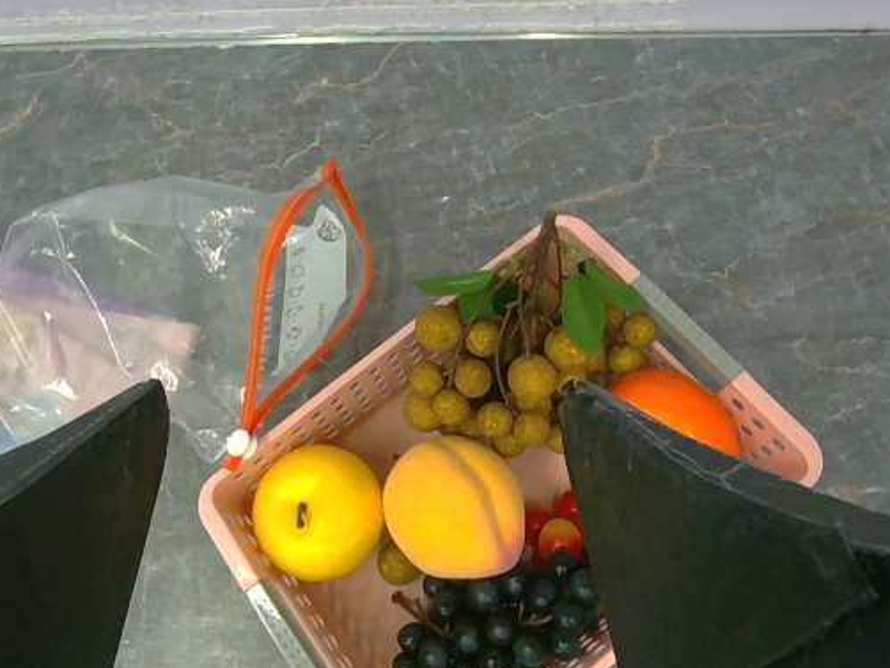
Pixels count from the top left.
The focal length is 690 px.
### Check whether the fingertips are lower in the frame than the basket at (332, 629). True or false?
False.

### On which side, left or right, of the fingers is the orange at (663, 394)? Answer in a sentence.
With the gripper as reference, the orange at (663, 394) sits to the right.

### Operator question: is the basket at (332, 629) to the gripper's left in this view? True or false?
True

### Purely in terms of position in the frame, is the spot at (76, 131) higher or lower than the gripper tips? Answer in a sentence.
The spot at (76, 131) is higher in the frame.

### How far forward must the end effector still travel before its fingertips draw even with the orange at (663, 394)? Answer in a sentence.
Only counting the approach direction, the orange at (663, 394) is forward of the fingertip plane by 132 mm.

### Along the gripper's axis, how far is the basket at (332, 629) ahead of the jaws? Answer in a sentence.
Projected onto the approach axis, the distance from the fingertips to the basket at (332, 629) comes to 36 mm.

